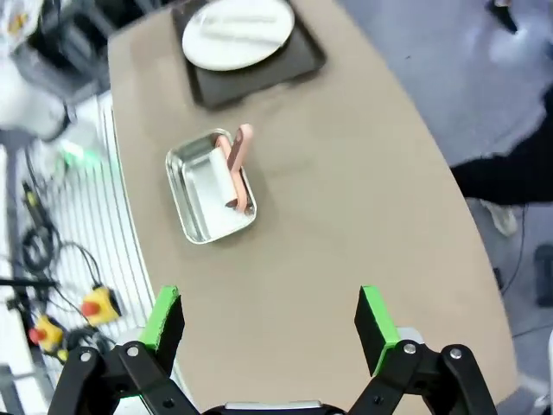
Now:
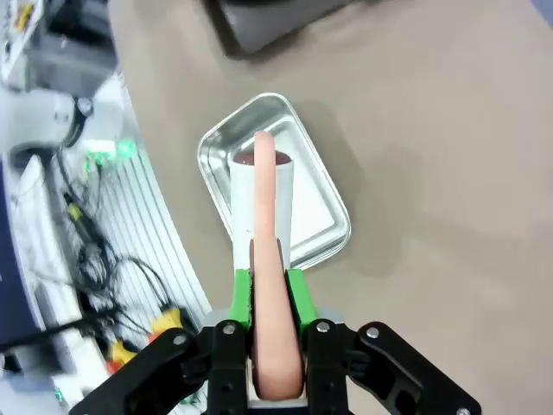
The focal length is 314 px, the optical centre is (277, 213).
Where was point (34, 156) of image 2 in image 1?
[1, 145]
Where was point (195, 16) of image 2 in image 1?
[177, 70]
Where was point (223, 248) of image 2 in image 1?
[164, 228]
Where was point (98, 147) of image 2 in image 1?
[71, 149]
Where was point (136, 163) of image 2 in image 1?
[97, 169]
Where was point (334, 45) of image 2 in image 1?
[262, 111]
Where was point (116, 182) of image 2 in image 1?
[75, 181]
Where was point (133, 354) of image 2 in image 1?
[59, 329]
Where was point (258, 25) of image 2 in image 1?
[218, 88]
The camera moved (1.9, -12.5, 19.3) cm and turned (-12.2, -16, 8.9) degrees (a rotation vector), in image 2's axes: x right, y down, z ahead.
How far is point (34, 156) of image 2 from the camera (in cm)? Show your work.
In image 1: (1, 145)
Lens distortion: too large to triangulate
Depth by eye ≈ 87.9 cm
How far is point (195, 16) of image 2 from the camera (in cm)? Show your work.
In image 1: (177, 70)
Lens distortion: too large to triangulate
Depth by eye ≈ 42.0 cm
